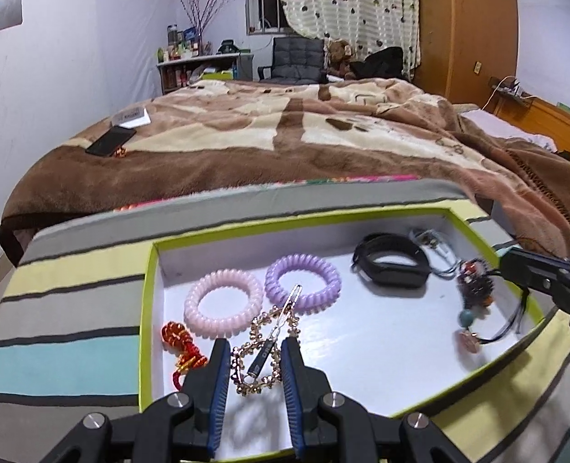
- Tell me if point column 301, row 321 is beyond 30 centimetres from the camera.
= No
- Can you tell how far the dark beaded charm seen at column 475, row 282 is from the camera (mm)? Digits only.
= 185
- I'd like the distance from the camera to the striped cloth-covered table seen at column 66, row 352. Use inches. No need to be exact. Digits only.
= 5
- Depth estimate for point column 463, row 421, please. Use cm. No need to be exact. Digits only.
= 12
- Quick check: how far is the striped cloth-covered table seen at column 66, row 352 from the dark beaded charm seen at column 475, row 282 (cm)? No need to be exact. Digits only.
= 31
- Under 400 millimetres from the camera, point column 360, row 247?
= Yes
